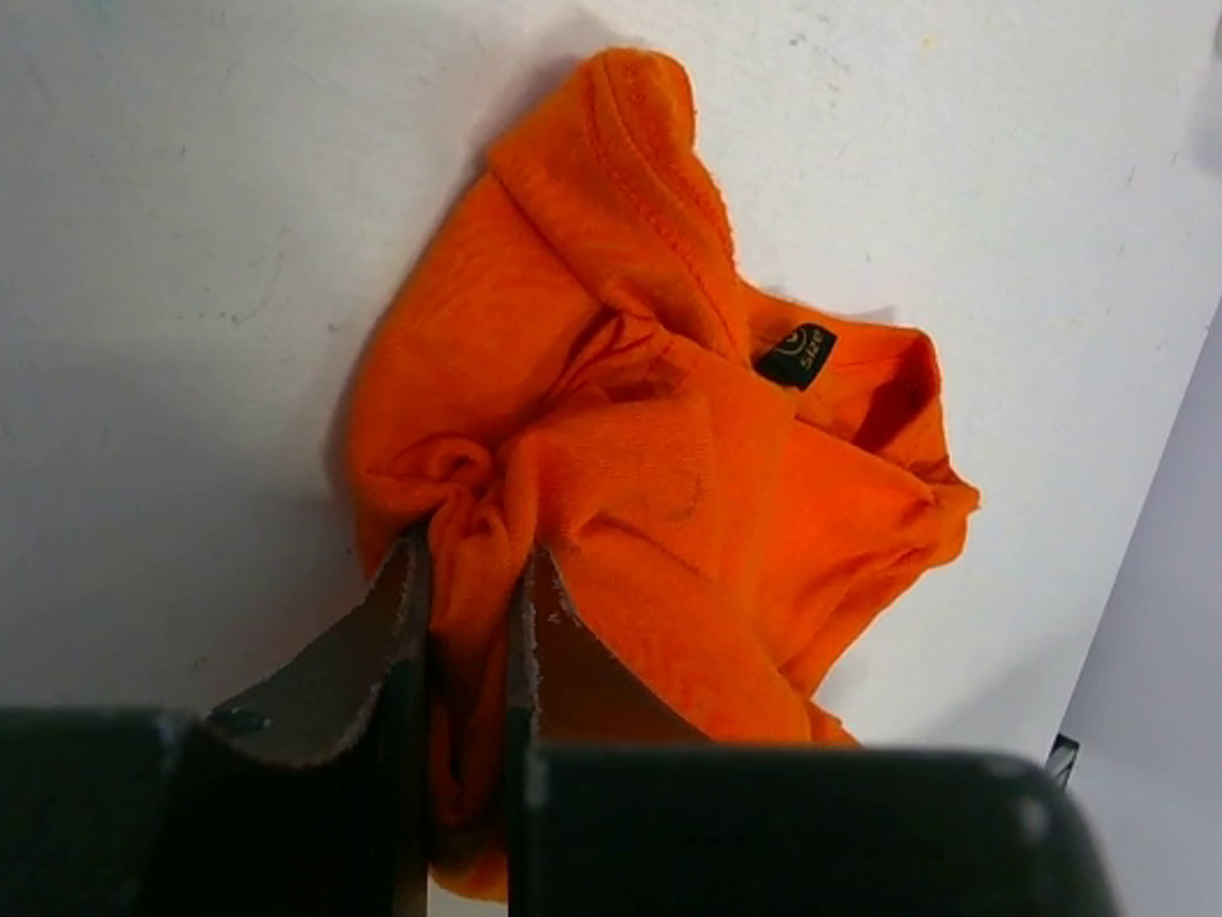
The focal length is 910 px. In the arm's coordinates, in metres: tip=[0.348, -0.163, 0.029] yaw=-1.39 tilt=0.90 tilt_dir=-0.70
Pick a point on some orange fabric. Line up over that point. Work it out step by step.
Orange fabric: pixel (562, 393)
Going straight down, the gripper lands at: (416, 523)
Error right in the image ≈ 0.023 m
Error up in the image ≈ 0.022 m
Image right, in the arm's axes = (cos(yaw), sin(yaw)) = (cos(-1.39), sin(-1.39)) = (0.180, -0.984)
Image up, in the arm's axes = (-sin(yaw), cos(yaw)) = (0.984, 0.180)
Move = error right · image right + error up · image up = 0.023 · (0.180, -0.984) + 0.022 · (0.984, 0.180) = (0.026, -0.019) m
Target = tip + move = (0.348, -0.163) + (0.026, -0.019) = (0.374, -0.182) m
Length of the move = √(0.026² + (-0.019)²) = 0.032 m
Already lined up (within 0.02 m)? 0.032 ≥ 0.02, so no
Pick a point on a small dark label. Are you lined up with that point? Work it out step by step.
Small dark label: pixel (793, 363)
Going straight down, the gripper lands at: (416, 523)
Error right in the image ≈ 0.092 m
Error up in the image ≈ 0.017 m
Image right, in the arm's axes = (cos(yaw), sin(yaw)) = (cos(-1.39), sin(-1.39)) = (0.180, -0.984)
Image up, in the arm's axes = (-sin(yaw), cos(yaw)) = (0.984, 0.180)
Move = error right · image right + error up · image up = 0.092 · (0.180, -0.984) + 0.017 · (0.984, 0.180) = (0.033, -0.087) m
Target = tip + move = (0.348, -0.163) + (0.033, -0.087) = (0.381, -0.250) m
Length of the move = √(0.033² + (-0.087)²) = 0.093 m
Lined up (within 0.02 m)? 0.093 ≥ 0.02, so no
